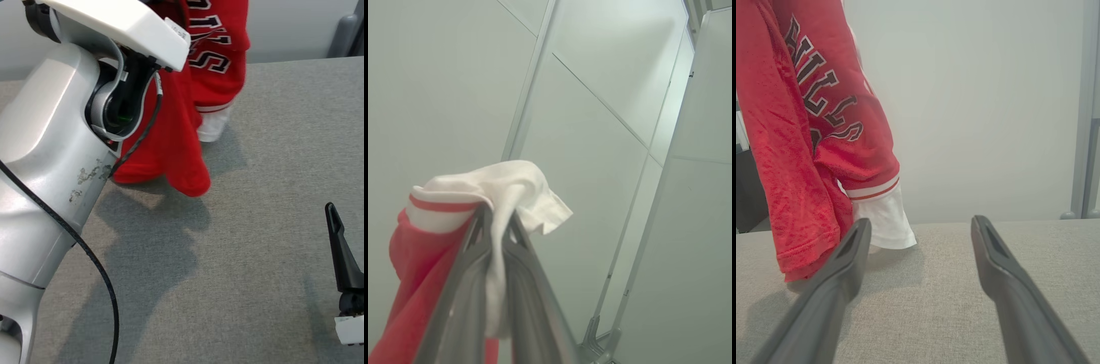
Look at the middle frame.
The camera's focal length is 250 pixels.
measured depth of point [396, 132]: 0.466 m.
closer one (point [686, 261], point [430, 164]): Point [430, 164].
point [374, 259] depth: 0.474 m.
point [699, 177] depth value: 0.964 m.
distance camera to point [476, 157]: 0.633 m.
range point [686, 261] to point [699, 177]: 0.294 m.
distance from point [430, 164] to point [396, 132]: 0.103 m.
